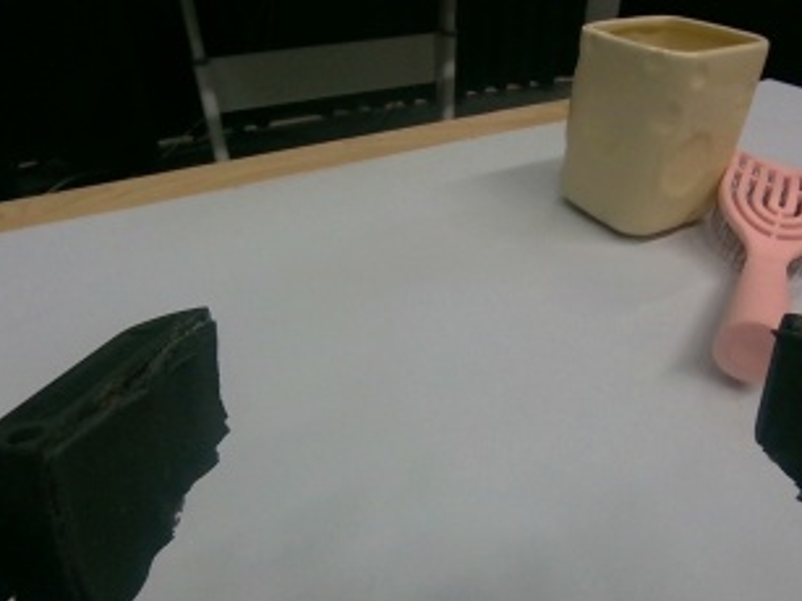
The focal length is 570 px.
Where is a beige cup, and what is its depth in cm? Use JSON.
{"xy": [670, 71], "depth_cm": 28.9}
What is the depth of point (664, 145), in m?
0.310
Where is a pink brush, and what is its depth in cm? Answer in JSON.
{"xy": [779, 223], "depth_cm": 31.9}
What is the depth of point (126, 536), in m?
0.067
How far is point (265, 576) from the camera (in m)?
0.184
